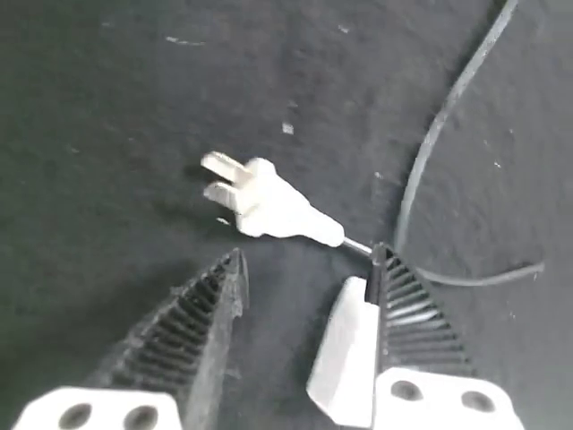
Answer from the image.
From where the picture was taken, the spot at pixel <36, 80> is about 10.5 cm away.
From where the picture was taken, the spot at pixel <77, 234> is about 11.6 cm away.
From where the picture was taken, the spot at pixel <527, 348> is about 21.8 cm away.
